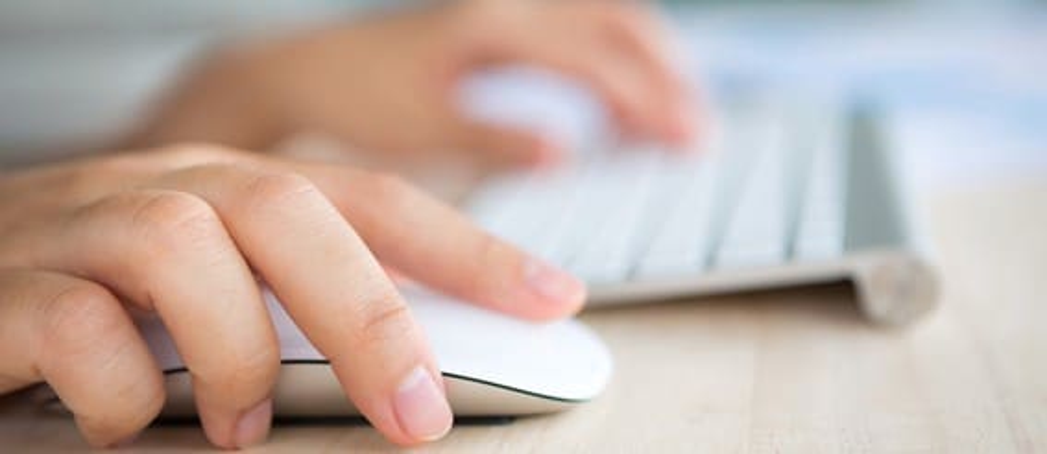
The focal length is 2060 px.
What is the distance between the keyboard @ (728, 209) and the spot at (222, 233), measured point to point?
[A] 173 millimeters
[B] 82 millimeters
[C] 39 millimeters
[D] 364 millimeters
=> [A]
Which object, the white computer mouse @ (460, 351) or the keyboard @ (728, 209), has more distance to the camera?
[A] the keyboard
[B] the white computer mouse
=> [A]
What is the distance between the camera and the spot at (111, 215)?
[A] 40 millimeters
[B] 85 millimeters
[C] 394 millimeters
[D] 183 millimeters
=> [C]
